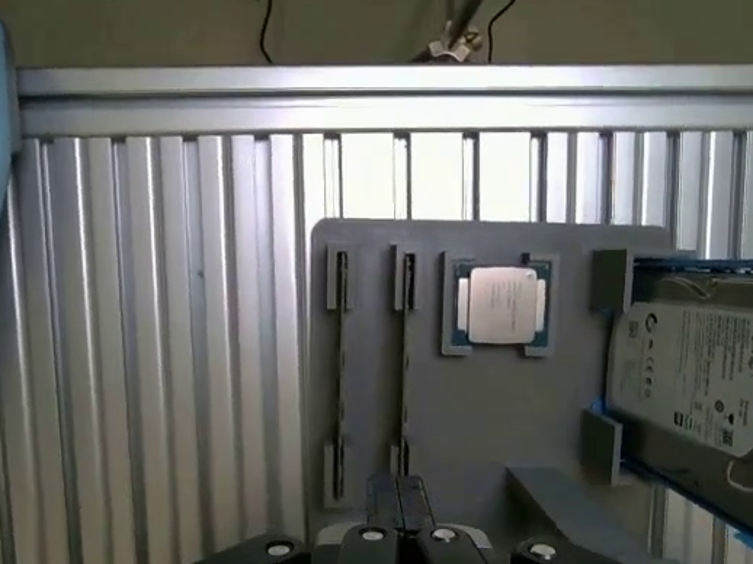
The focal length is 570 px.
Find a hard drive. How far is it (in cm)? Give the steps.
Position in the image: (711, 349)
Opposite edges: (709, 266), (709, 506)
Size in the image = 506 - 266 = 240 px
Real size ≈ 10.4 cm
Depth = focal length × real size / size in the image = 570 × 10.4 / 240 = 24.7 cm
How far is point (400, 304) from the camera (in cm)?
30.4
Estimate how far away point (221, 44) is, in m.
1.11
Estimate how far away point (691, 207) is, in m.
0.34
